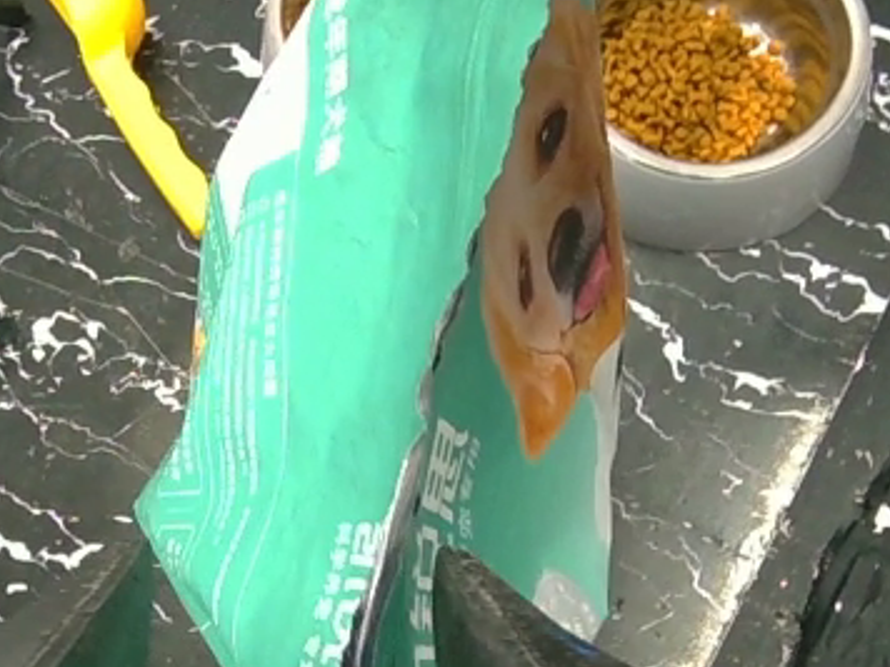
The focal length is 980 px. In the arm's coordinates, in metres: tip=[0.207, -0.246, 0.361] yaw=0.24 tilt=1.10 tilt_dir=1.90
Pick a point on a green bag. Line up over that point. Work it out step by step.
Green bag: at (406, 388)
Going straight down, the gripper lands at: (320, 583)
Gap right in the picture ~ 0.017 m
Gap up in the picture ~ 0.033 m
Picture right, in the arm's axes = (cos(yaw), sin(yaw)) = (cos(0.24), sin(0.24)) = (0.971, 0.238)
Picture up, in the arm's axes = (-sin(yaw), cos(yaw)) = (-0.238, 0.971)
Move = gap right * picture right + gap up * picture up = 0.017 * (0.971, 0.238) + 0.033 * (-0.238, 0.971) = (0.009, 0.036) m
Goal = tip + move = (0.207, -0.246) + (0.009, 0.036) = (0.216, -0.210) m
Length of the move = sqrt(0.009**2 + 0.036**2) = 0.037 m
Lined up before moving (within 0.02 m)? 0.037 >= 0.02, so no
